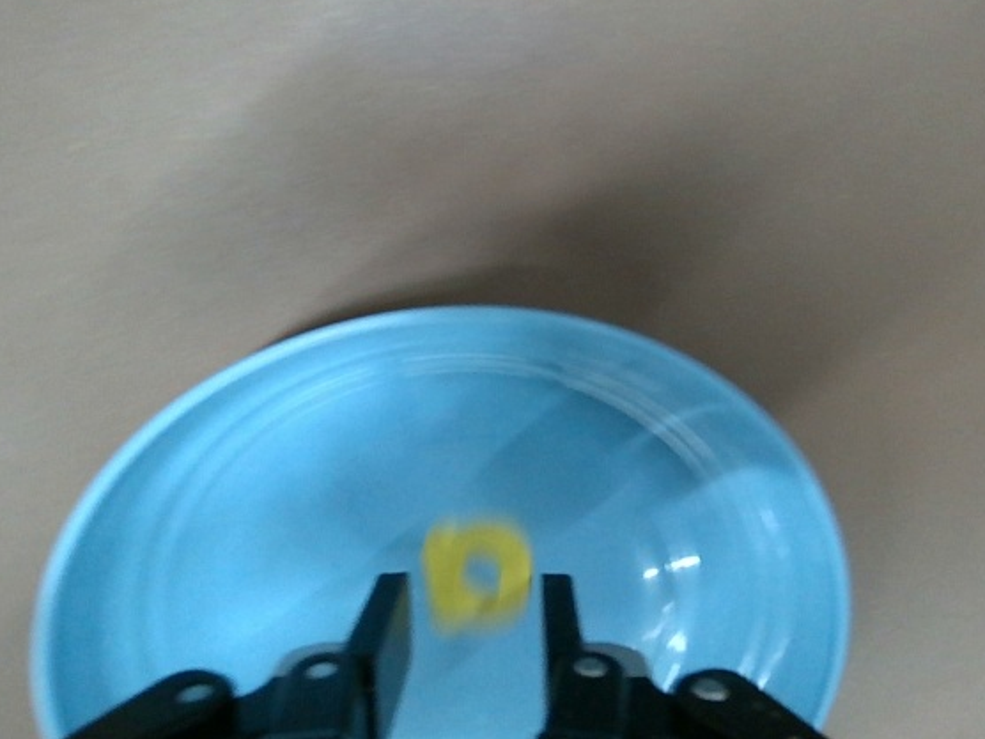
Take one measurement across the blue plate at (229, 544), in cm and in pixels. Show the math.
Actual size ≈ 18.0 cm
Edge pixels: (61, 538), (838, 538)
Size in pixels = 838 − 61 = 777 px
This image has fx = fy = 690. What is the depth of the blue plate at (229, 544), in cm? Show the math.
Distance from the camera = focal length × actual size / size in pixels = 690 × 18.0 / 777 = 16.0 cm
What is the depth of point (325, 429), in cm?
16.0
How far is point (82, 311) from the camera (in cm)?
15.9
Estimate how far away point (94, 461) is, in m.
0.171
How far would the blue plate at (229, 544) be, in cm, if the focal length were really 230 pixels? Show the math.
Distance from the camera = focal length × actual size / size in pixels = 230 × 18.0 / 777 = 5.3 cm
